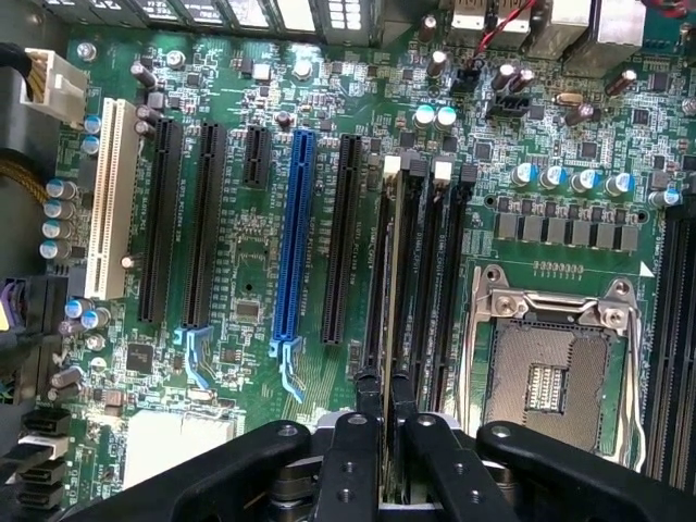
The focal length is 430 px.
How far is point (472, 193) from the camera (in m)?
0.176
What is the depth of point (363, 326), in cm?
19.0
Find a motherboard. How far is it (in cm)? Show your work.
Position in the image: (298, 216)
Opposite edges: (49, 266), (661, 256)
Span in pixels = sqrt((661 - 49)^2 + (266 - 256)^2) = 612 px
Actual span ≈ 27.4 cm
Depth = focal length * actual span / span in pixels = 430 * 27.4 / 612 = 19.3 cm
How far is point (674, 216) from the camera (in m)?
0.180
